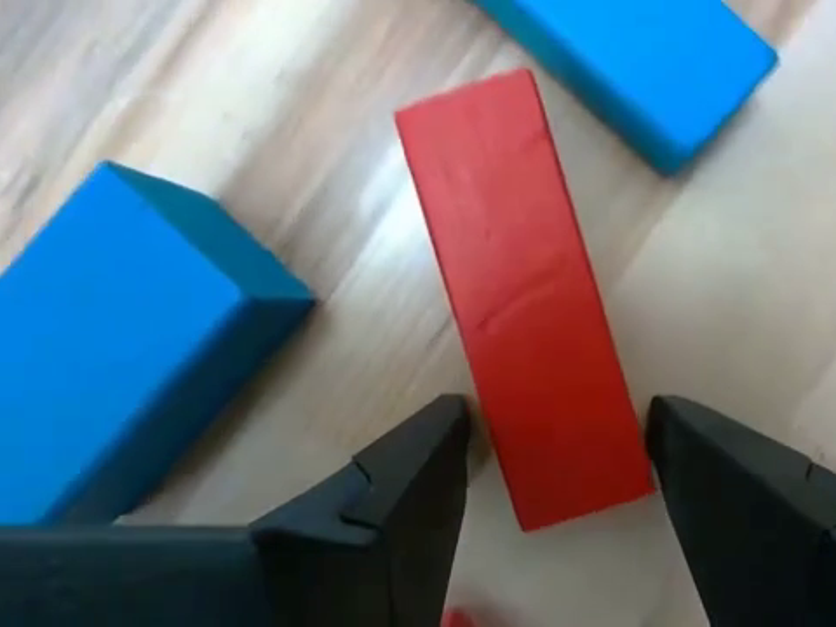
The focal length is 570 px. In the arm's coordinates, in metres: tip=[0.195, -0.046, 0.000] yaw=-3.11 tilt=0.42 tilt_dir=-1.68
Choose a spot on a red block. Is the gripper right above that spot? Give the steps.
Red block: pixel (525, 291)
Going straight down, the gripper lands at: (555, 416)
Offset right in the picture ≈ -0.007 m
Offset up in the picture ≈ 0.022 m
Picture right, in the arm's axes = (cos(yaw), sin(yaw)) = (cos(-3.11), sin(-3.11)) = (-1.000, -0.032)
Picture up, in the arm's axes = (-sin(yaw), cos(yaw)) = (0.032, -1.000)
Move = offset right · picture right + offset up · picture up = -0.007 · (-1.000, -0.032) + 0.022 · (0.032, -1.000) = (0.008, -0.022) m
Target = tip + move = (0.195, -0.046) + (0.008, -0.022) = (0.203, -0.068) m
Length of the move = √(0.008² + (-0.022)²) = 0.023 m
Lined up (within 0.02 m)? 0.023 ≥ 0.02, so no
